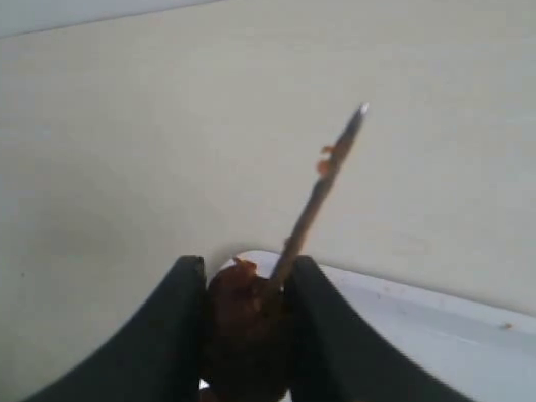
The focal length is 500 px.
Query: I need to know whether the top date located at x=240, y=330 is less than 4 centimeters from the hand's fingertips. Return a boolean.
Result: True
